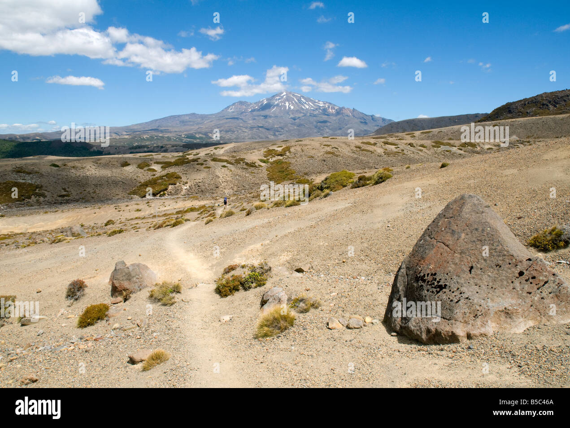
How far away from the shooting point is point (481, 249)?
24.9 ft

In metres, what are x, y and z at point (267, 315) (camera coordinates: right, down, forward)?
(-0.58, 3.35, 10.19)

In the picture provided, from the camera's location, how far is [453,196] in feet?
57.3

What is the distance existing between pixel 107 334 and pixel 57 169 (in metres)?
72.5

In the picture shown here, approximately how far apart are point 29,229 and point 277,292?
1747 inches

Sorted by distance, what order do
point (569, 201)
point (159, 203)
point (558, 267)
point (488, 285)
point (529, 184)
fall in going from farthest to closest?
point (159, 203), point (529, 184), point (569, 201), point (558, 267), point (488, 285)

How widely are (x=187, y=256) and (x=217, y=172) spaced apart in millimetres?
51316

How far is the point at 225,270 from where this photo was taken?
52.2 feet

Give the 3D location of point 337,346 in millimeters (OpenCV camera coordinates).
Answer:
(1432, 3631, 8386)

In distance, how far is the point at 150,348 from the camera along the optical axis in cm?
1026

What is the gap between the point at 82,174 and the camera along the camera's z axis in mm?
68076

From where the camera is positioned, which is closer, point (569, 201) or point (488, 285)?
point (488, 285)

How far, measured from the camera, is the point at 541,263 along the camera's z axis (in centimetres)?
714

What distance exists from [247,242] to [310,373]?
12924 mm

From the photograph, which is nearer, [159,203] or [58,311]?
[58,311]

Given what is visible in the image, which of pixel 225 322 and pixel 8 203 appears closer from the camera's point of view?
pixel 225 322

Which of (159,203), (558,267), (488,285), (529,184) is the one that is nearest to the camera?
(488,285)

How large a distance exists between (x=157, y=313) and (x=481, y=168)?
22.4 meters

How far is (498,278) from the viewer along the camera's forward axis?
7.21m

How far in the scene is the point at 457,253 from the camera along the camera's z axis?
775cm

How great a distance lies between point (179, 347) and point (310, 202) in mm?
19197

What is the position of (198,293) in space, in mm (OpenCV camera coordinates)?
(-4090, 3748, 14536)

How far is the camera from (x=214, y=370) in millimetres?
8338
